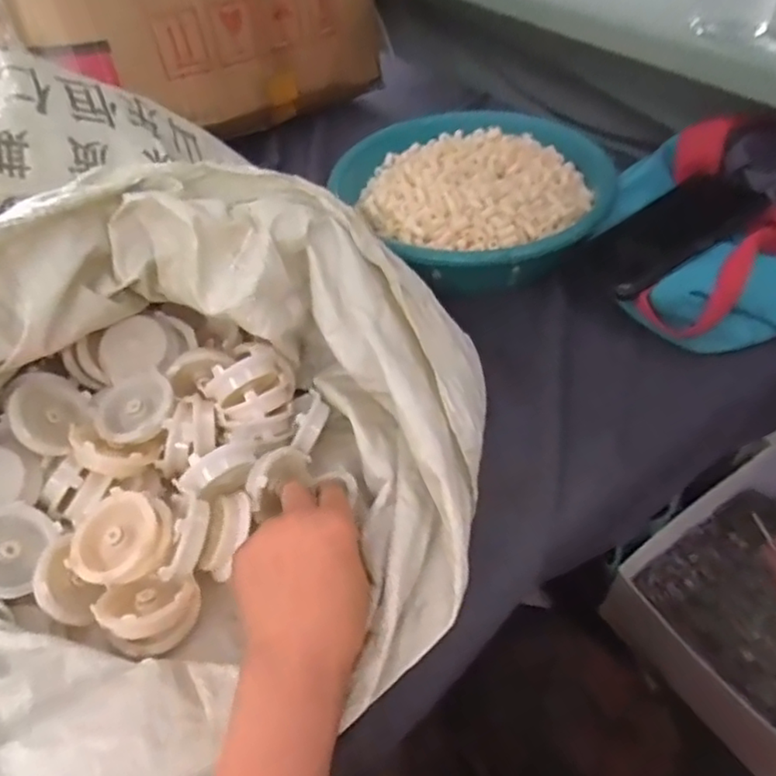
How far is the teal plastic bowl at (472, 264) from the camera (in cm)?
59.8
